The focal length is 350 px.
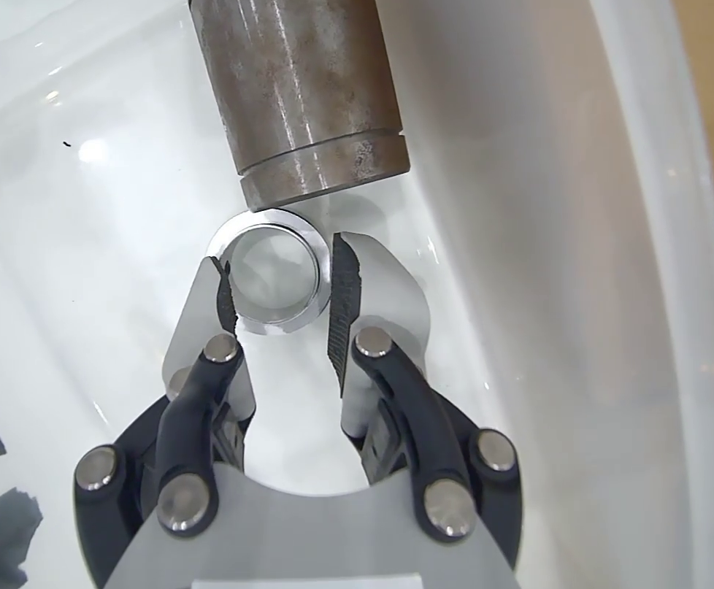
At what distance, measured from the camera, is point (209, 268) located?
0.374 ft

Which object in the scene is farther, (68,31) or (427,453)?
(68,31)

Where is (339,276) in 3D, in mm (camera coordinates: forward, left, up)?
(113, 7, 6)

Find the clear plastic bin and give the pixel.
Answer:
(565,182)

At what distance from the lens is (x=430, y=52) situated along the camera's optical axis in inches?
4.50

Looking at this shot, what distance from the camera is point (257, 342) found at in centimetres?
14.9

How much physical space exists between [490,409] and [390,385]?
98 millimetres

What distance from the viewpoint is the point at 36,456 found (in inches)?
6.31

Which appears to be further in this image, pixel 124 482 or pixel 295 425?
pixel 295 425

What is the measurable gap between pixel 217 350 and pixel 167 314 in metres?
0.070

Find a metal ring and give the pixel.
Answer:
(265, 219)

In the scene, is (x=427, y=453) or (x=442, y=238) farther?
(x=442, y=238)

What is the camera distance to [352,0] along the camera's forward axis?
7.7 centimetres

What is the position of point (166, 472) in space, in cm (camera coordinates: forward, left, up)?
(6.2, 3.4, -3.2)

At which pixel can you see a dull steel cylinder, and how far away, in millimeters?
[292,53], 75 millimeters

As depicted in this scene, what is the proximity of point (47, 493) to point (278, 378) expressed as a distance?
5.60 inches

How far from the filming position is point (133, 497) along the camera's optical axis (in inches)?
2.61

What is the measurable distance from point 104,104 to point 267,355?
11.6cm

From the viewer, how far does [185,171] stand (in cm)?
12.4

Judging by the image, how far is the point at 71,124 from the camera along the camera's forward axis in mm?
116
